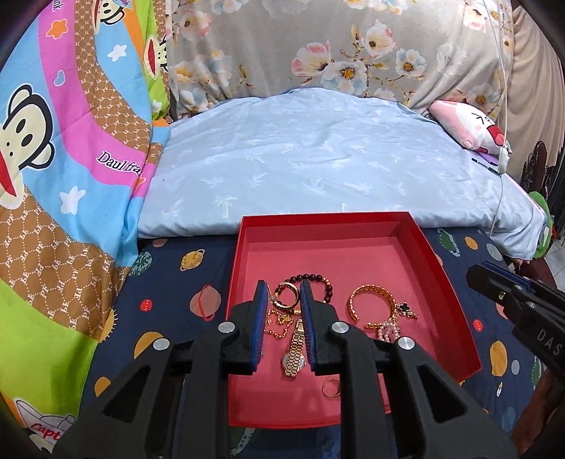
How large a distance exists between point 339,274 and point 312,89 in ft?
2.940

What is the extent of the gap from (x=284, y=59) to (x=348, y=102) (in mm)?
338

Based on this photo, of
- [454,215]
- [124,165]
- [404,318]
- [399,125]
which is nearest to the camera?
[404,318]

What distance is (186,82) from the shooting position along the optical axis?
756 millimetres

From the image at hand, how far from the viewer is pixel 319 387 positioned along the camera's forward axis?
0.540 feet

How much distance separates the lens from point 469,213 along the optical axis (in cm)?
30.5

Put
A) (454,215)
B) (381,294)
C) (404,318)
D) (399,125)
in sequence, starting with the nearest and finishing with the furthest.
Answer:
1. (404,318)
2. (381,294)
3. (454,215)
4. (399,125)

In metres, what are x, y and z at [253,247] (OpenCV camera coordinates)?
(-0.040, 0.026, 0.301)

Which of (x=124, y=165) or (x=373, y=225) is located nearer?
(x=373, y=225)

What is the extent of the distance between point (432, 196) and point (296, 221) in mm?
275

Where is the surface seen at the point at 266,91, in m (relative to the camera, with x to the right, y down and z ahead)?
(-0.073, -0.632, 0.855)

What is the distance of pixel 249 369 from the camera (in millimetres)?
61

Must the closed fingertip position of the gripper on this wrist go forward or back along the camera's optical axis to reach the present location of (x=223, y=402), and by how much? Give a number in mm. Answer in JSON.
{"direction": "back", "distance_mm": 87}

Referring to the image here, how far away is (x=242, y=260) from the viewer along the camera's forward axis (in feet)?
0.840

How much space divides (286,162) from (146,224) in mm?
282

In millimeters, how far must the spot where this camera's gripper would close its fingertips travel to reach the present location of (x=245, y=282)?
141

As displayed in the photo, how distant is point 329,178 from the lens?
1.222 ft

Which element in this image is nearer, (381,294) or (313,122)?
(381,294)

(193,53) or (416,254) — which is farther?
(193,53)

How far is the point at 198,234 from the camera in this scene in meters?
0.307

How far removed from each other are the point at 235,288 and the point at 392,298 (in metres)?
0.180

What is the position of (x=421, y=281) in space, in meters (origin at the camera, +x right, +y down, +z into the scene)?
(0.184, 0.070, 0.239)

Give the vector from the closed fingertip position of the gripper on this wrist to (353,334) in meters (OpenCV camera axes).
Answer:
(0.026, 0.003, -0.062)

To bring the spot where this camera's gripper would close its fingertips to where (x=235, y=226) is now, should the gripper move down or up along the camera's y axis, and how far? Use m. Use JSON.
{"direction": "up", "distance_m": 0.039}

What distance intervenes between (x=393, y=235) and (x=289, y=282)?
7.04 inches

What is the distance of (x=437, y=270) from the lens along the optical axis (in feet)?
0.682

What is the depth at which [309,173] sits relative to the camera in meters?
0.385
